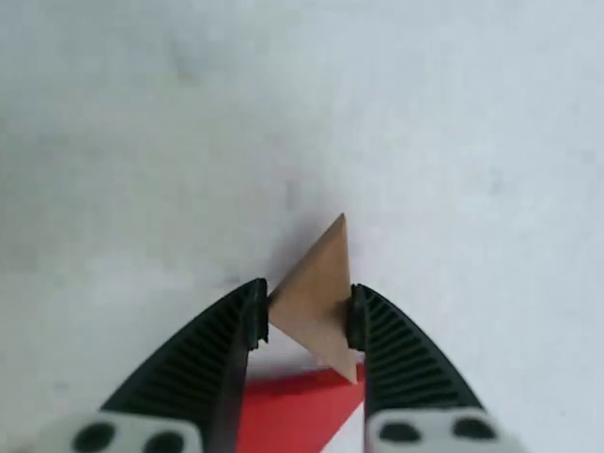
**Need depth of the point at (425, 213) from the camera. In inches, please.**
4.7

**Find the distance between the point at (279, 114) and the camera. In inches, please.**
4.3

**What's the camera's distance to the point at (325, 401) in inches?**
5.1

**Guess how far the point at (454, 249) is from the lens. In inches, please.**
4.8

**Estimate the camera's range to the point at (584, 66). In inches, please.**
4.1

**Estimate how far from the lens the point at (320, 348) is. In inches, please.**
4.7

